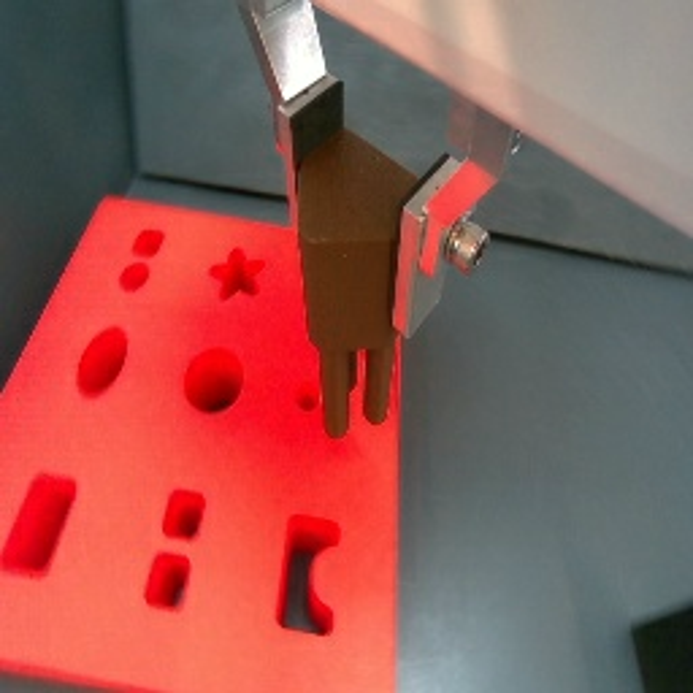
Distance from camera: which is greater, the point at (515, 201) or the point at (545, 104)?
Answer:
the point at (515, 201)
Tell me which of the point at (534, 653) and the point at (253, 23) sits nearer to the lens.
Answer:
the point at (253, 23)
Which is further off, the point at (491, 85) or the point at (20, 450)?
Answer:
the point at (20, 450)
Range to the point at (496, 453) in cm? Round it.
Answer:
30 cm
